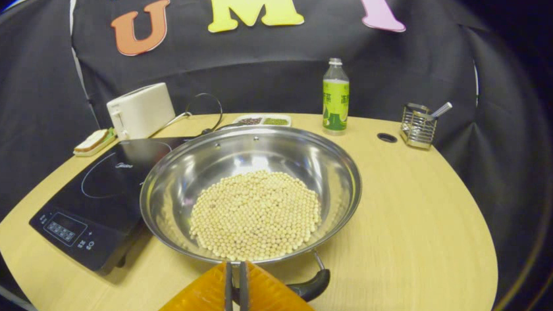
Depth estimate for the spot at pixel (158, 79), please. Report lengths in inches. Its depth is about 29.2 inches.
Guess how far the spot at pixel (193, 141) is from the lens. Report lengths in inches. It's 12.7 inches away.
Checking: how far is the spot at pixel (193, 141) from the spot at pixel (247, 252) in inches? ~8.4 inches
